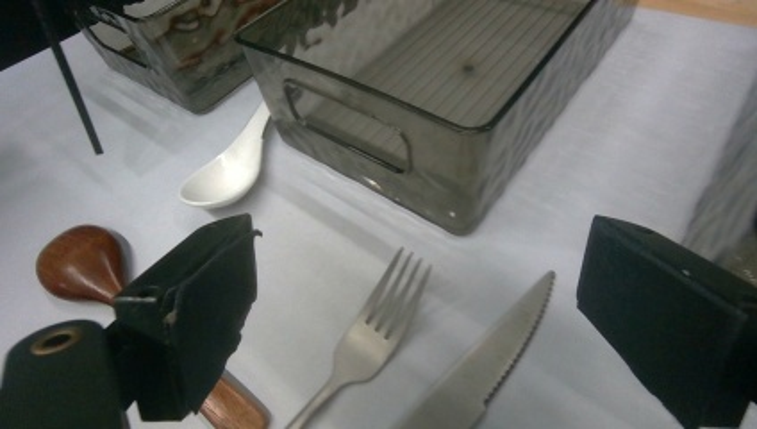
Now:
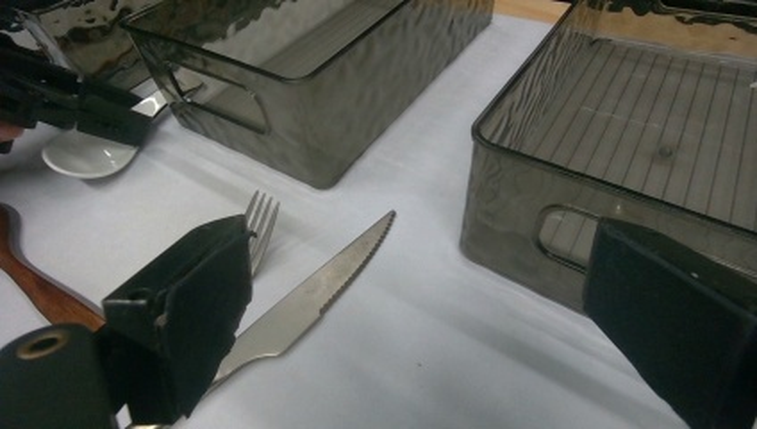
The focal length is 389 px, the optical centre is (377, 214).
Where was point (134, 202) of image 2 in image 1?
hidden
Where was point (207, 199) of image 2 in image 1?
[328, 239]
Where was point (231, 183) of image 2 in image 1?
[351, 220]
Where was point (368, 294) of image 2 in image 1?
[537, 382]
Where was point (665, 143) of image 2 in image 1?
out of view
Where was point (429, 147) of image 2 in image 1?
[581, 186]
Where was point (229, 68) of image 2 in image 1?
[377, 104]
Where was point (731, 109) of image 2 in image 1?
out of view
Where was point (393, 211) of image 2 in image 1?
[552, 272]
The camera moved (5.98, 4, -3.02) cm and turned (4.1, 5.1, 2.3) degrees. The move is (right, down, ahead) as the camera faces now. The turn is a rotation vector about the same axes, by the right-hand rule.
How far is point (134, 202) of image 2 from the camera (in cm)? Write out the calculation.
Same point in image 1: hidden, so can't triangulate
Depth ~ 24.4 cm
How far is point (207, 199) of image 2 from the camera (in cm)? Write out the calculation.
Same point in image 1: (328, 239)
Lens distortion: small
Corrected for the turn = (328, 239) rotated by (-4.1, -5.1, -2.3) degrees = (293, 270)
Disparity in x = 293 - 207 = 86 px
Pixels from centre = 293 - 377 = -84 px
Depth = (focal length * move right - pixels from centre * move ahead) / disparity = (389 * 5.98 - (-84) * (-3.02)) / 86 = (2326.22 - 253.68) / 86 = 2072.54 / 86 = 24.1 cm
